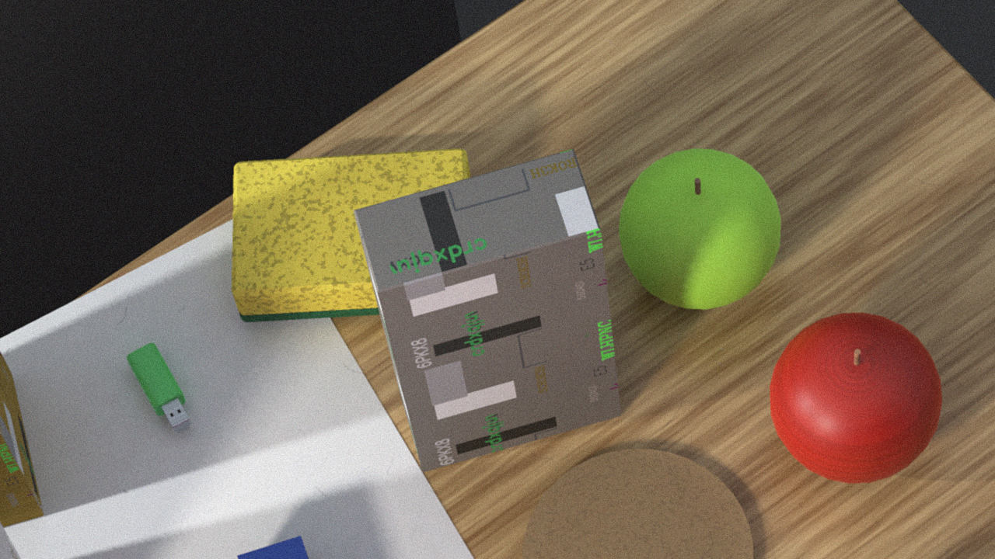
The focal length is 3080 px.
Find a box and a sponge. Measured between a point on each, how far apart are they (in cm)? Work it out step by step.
Box: at (494, 308), depth ≈ 120.7 cm
Sponge: at (317, 228), depth ≈ 134.6 cm
Gap across the image ≈ 8.4 cm
Depth gap = 134.6 − 120.7 = 13.9 cm
Straight-line distance = √(gap across the image² + depth gap²) = √(8.4² + 13.9²) = 16.2 cm
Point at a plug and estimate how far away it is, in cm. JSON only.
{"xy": [159, 385], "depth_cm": 133.5}
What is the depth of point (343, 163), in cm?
136.0
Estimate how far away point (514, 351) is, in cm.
124.3
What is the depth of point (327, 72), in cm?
205.2
